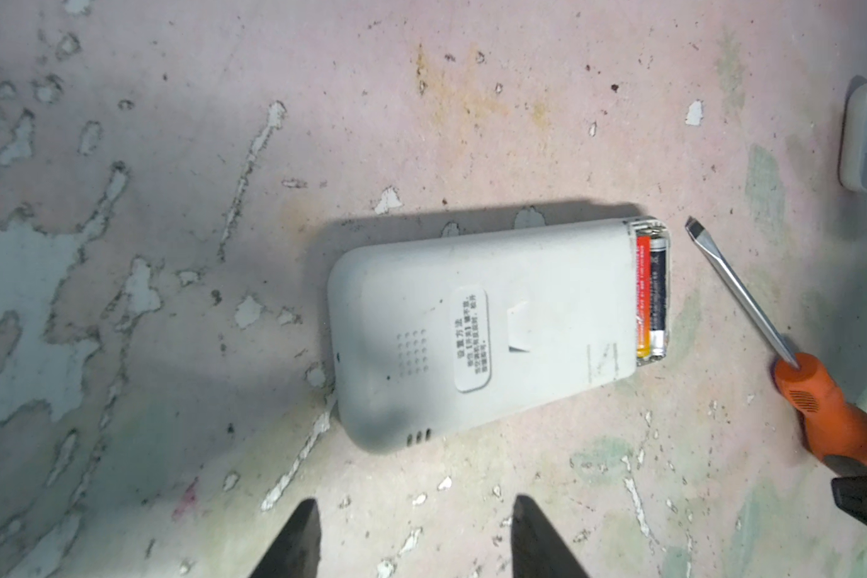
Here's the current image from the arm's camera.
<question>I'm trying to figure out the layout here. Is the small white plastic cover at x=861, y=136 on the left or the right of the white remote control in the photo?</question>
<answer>Right.</answer>
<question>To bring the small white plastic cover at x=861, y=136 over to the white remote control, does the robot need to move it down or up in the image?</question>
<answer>Down.</answer>
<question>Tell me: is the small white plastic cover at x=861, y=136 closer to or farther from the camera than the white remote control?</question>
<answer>Farther.</answer>
